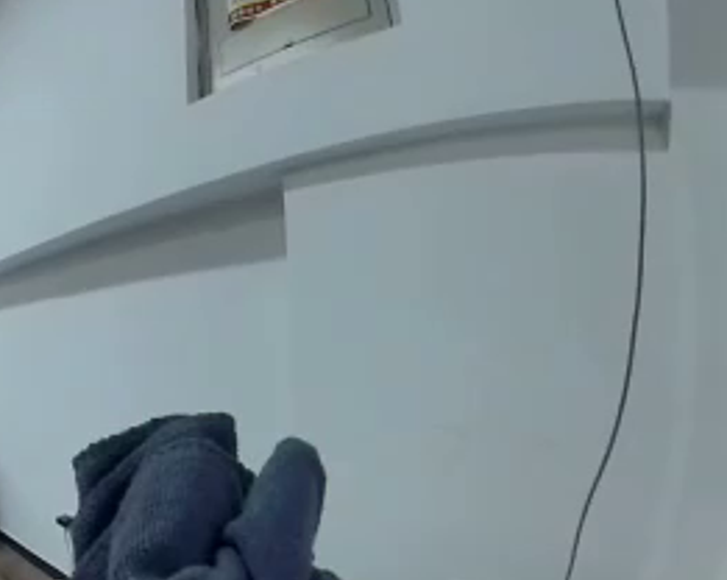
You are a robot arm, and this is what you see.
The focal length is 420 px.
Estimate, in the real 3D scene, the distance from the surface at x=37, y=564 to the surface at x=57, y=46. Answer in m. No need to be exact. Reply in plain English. The vector from the surface at x=37, y=564 to the surface at x=57, y=46 has a length of 2.30 m.
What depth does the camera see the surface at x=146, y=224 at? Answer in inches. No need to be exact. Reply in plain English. The surface at x=146, y=224 lies at roughly 43 in from the camera.
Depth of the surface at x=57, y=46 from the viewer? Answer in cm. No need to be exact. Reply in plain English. Along the camera's viewing axis, the surface at x=57, y=46 is 112 cm out.
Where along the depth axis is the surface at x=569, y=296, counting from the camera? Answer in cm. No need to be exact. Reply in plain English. From the viewpoint of this photo, the surface at x=569, y=296 is 69 cm away.
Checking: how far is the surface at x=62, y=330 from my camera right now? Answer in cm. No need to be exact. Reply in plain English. Along the camera's viewing axis, the surface at x=62, y=330 is 124 cm out.
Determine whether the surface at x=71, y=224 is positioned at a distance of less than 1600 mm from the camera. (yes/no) yes
